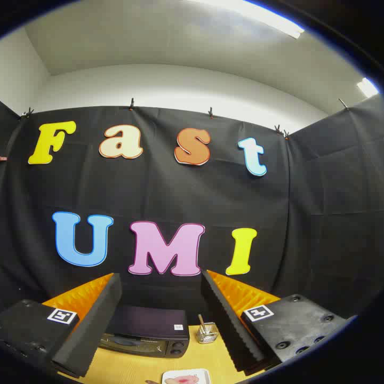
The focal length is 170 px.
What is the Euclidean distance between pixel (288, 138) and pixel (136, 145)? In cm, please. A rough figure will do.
106 centimeters
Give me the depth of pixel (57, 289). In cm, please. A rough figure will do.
54 centimeters
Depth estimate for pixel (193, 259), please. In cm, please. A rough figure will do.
75 centimeters
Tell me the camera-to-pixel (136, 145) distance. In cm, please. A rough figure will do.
80 centimeters
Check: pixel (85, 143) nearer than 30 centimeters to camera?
nope
